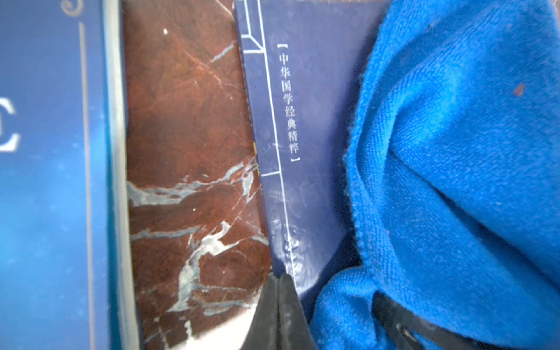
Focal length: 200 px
[request] In the gripper's frame, what is the left/right and up/down move toward the blue terry cloth at 455,152?
[reply] 3.1 inches to the right; 2.2 inches up.
[request] What distance separates the blue terry cloth at 455,152 from the camera?
[reply] 3.5 inches.
